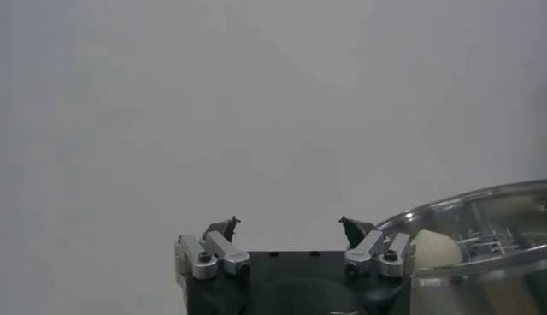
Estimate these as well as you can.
From where the picture was taken, the spot at [371, 80] is about 707 mm away.
From where the picture was taken, the spot at [453, 288] is about 239 mm away.
From where the picture was taken, the spot at [2, 161] is about 626 mm away.
From where the picture was taken, the spot at [492, 159] is about 710 mm away.
From where the picture was taken, the spot at [34, 103] is about 638 mm away.
From where the picture was taken, the spot at [129, 137] is about 650 mm away.
The distance between the lens and the spot at [148, 261] is 632 mm.
